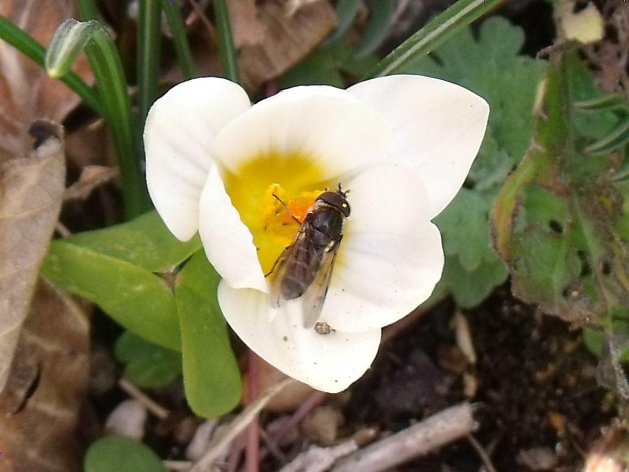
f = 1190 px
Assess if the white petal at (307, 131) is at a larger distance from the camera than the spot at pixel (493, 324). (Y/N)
N.
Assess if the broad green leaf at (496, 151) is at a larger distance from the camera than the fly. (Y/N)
Y.
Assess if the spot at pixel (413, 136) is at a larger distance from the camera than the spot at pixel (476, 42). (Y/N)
N.
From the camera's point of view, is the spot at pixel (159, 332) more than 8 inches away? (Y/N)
N.
